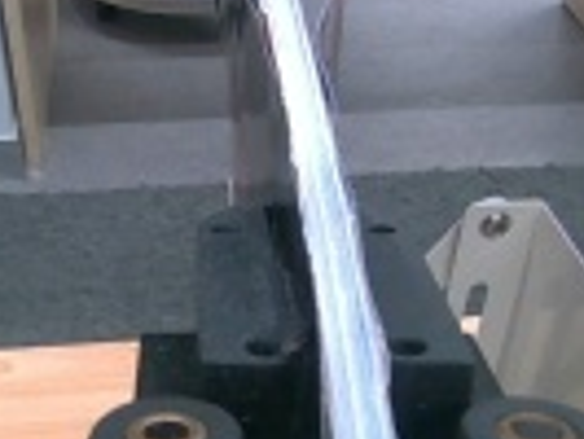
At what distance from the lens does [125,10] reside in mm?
2097

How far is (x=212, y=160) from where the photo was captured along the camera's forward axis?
1.669 meters

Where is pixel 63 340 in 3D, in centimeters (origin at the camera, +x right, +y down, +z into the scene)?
(-32.1, 16.9, 130.8)

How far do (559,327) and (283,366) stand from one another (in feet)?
0.729

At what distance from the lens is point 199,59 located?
194.8 cm

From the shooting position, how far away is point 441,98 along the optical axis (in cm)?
185.8

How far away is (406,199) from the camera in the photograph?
5.239ft

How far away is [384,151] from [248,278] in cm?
162.7

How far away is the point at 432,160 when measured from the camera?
1.696 meters

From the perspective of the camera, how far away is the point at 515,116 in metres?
1.820

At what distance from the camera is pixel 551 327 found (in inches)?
11.44

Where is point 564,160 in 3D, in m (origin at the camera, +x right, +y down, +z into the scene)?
(0.468, -0.103, 1.713)

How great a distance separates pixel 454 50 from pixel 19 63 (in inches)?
36.82

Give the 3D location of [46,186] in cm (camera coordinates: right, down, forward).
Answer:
(-42.0, -5.6, 158.8)

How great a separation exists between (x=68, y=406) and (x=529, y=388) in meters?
0.206

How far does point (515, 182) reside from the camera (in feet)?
5.419
